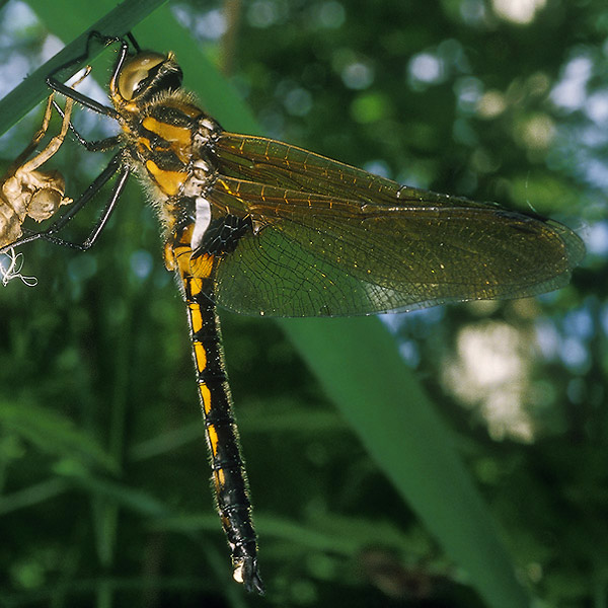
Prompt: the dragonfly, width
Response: 0.059 m

